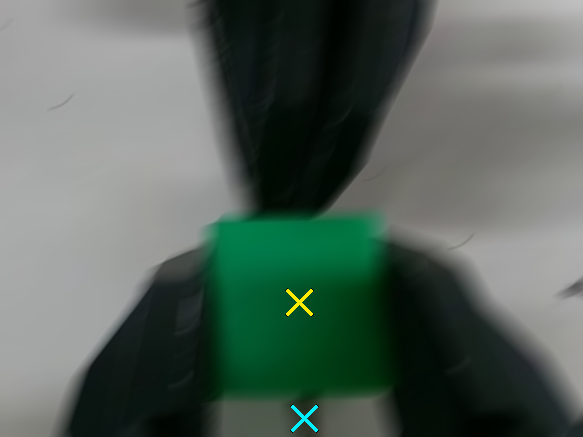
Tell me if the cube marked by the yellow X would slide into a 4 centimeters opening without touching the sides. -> Yes
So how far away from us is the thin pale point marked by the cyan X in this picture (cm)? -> 8.6 centimeters
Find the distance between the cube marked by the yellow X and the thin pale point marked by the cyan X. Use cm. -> 2.2 centimeters
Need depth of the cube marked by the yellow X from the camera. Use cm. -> 7.9 centimeters
